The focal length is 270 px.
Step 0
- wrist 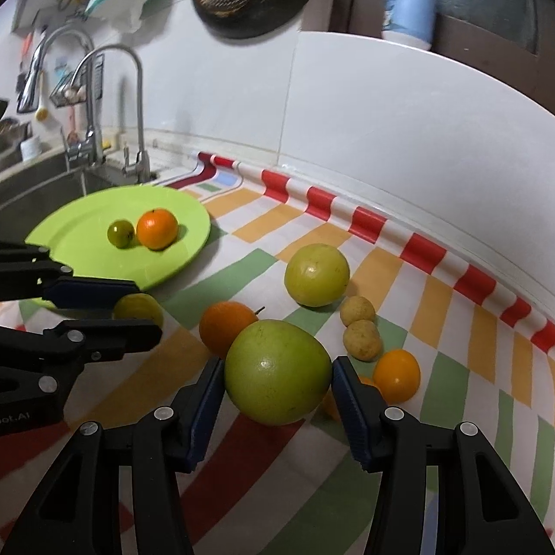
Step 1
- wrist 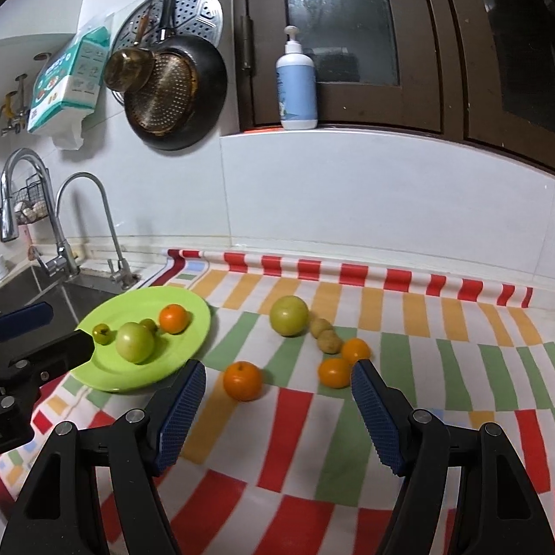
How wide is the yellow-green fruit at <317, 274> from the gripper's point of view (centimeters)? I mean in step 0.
5.1
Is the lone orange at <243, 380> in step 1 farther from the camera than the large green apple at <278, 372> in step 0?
Yes.
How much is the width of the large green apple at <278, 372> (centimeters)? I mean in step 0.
4.6
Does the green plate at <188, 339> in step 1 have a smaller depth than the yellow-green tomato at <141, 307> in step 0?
No.
